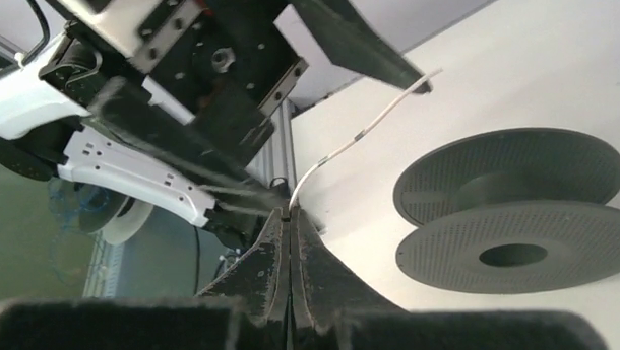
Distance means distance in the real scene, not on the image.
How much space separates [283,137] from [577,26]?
481mm

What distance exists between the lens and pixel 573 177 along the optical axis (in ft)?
1.178

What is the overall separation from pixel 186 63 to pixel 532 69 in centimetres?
50.6

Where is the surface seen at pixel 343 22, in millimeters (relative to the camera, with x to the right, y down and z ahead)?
(16, -77, 219)

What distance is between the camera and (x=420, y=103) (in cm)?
66.7

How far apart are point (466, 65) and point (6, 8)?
72.1 cm

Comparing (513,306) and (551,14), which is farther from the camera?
(551,14)

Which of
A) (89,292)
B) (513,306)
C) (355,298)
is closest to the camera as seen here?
(355,298)

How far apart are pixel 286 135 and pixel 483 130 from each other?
1.175ft

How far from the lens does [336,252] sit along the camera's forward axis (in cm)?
62.3

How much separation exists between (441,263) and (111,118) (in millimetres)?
302

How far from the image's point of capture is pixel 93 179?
1.732 ft

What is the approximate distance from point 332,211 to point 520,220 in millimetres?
362

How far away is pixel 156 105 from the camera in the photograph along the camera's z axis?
206 mm

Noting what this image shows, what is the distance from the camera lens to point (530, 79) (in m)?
0.577

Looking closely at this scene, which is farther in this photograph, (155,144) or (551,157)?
(551,157)

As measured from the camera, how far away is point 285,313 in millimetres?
68

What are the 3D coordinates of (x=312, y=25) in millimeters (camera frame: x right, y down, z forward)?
(1, -84, 245)

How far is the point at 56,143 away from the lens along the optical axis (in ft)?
1.652

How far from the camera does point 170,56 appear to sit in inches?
8.90

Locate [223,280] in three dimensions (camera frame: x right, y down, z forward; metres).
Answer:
(-0.017, 0.021, 0.087)

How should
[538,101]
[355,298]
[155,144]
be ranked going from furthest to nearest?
1. [538,101]
2. [155,144]
3. [355,298]

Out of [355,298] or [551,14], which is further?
[551,14]
